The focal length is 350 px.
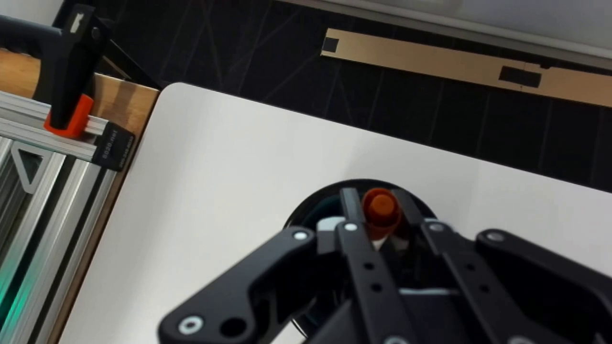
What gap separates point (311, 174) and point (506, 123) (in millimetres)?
1021

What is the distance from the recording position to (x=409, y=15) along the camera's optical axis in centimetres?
118.6

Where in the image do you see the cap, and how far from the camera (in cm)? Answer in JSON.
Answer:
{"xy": [381, 208], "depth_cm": 15.6}

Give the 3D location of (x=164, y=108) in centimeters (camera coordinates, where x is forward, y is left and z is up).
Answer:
(33.7, 13.8, 6.2)

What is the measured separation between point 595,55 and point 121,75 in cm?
135.5

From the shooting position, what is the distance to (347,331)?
0.270ft

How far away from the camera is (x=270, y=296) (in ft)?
0.331

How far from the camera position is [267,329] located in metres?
0.100

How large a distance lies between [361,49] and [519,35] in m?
0.500

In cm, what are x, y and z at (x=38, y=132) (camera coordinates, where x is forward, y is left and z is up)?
(29.6, 22.7, 3.5)

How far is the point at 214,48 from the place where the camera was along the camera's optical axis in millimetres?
1237

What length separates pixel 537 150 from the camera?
1079 mm

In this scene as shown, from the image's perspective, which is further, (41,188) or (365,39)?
(365,39)

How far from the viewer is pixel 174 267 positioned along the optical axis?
306 mm

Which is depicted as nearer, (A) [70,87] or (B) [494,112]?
(A) [70,87]

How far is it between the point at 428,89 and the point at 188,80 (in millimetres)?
816

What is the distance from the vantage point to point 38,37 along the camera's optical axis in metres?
0.323

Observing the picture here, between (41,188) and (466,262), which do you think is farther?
(41,188)
